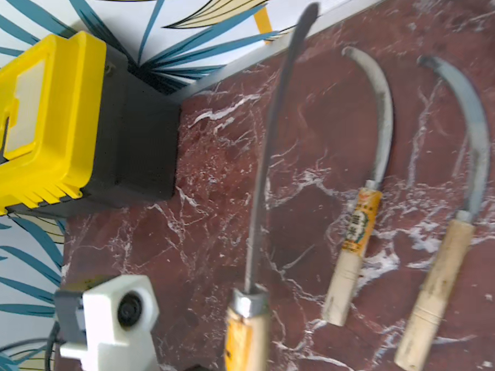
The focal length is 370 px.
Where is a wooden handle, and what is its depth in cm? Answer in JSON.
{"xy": [439, 284], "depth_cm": 31.2}
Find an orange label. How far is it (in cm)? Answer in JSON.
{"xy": [362, 219], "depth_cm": 35.9}
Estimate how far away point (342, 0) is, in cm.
45.3
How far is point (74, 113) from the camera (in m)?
0.416
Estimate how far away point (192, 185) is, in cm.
52.6
